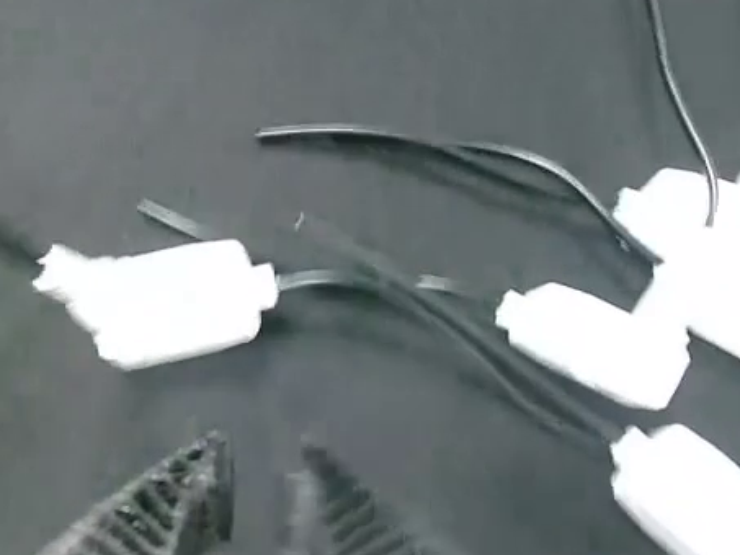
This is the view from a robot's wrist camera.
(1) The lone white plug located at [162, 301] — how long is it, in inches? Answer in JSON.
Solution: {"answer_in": 2.8}
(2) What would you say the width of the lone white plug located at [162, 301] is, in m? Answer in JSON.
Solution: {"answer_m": 0.037}
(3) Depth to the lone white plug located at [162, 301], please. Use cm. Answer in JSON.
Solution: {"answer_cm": 23.4}
